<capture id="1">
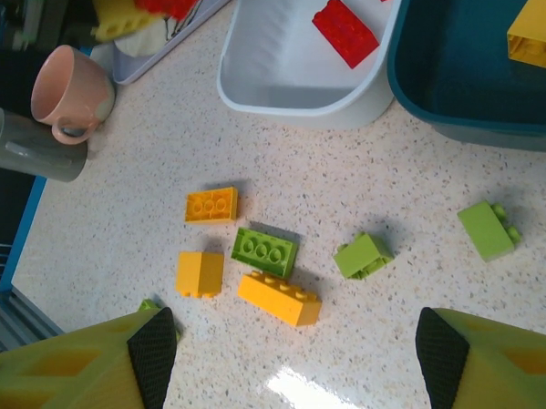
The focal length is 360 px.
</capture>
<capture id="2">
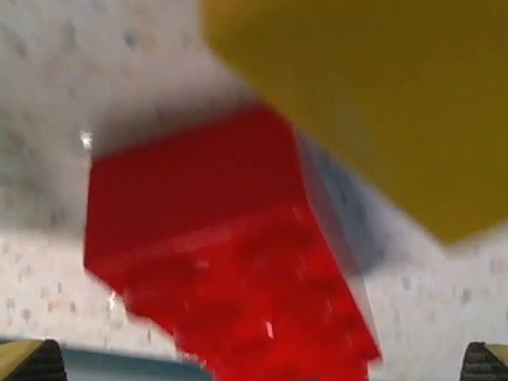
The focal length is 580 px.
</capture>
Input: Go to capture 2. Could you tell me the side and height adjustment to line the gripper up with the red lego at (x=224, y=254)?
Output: left by 0.5 centimetres, up by 2.6 centimetres
